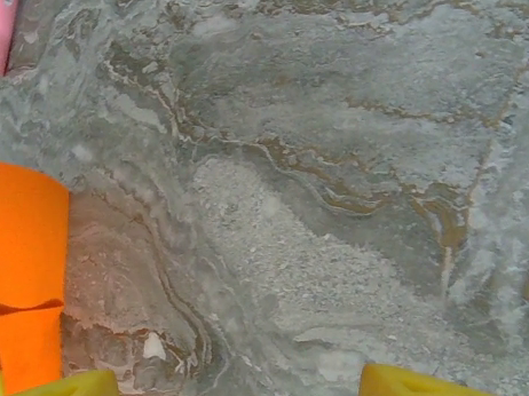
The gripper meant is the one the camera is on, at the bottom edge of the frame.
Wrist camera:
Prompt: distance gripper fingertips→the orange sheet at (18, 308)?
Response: About 28.3 centimeters from the orange sheet at (18, 308).

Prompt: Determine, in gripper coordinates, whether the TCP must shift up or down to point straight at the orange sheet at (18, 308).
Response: It's down in the gripper's frame.

